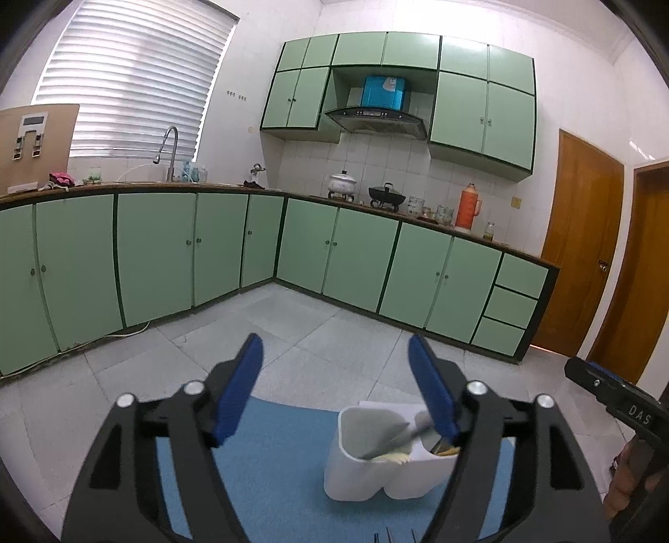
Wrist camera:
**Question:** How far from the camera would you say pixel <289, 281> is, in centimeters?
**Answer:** That's 217.8 centimeters.

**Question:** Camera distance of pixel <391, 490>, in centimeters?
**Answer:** It's 23.0 centimeters away.

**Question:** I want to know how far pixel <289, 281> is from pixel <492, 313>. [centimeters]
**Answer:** Around 162.8 centimeters.

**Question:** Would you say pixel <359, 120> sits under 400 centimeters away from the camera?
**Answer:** Yep.

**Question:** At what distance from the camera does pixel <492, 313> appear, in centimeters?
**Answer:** The depth is 152.8 centimeters.

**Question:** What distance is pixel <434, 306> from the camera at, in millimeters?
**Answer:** The depth is 1702 millimeters.

